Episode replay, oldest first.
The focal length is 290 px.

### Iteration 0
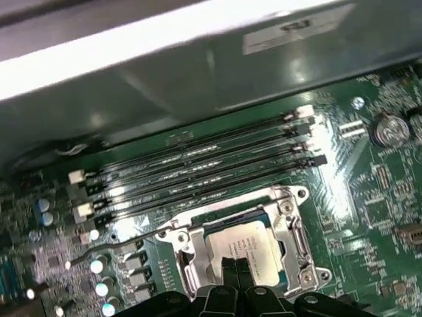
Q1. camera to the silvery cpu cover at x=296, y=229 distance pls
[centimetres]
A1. Close to 18.4 centimeters.

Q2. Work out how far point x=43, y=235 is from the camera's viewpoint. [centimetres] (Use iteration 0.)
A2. Estimated at 19.5 centimeters.

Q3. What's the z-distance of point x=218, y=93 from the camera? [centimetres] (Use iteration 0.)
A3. Looks like 14.1 centimeters.


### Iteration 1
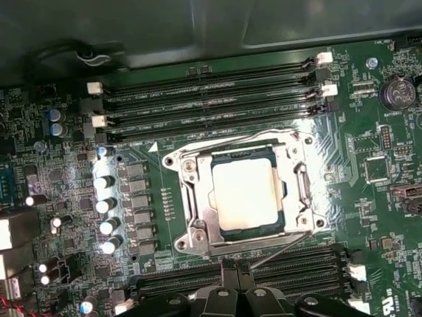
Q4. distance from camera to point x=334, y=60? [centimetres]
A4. 19.6 centimeters, roughly.

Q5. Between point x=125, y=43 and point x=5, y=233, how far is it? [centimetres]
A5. 12.5 centimeters

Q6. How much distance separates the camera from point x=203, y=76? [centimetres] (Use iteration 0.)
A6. I'd say 10.6 centimeters.

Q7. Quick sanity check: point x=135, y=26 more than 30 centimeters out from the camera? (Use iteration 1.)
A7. No

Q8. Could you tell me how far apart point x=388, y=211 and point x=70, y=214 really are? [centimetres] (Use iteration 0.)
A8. Looks like 20.9 centimeters.

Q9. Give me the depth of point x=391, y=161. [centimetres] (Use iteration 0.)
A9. Somewhere near 18.7 centimeters.

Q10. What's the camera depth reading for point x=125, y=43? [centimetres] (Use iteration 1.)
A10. Its depth is about 16.5 centimeters.

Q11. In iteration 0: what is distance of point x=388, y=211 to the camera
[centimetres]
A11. It's roughly 18.7 centimeters from the lens.

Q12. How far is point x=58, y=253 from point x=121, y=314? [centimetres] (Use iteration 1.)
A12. Roughly 12.5 centimeters in a straight line.

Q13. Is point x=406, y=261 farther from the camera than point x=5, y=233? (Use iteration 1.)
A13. Yes

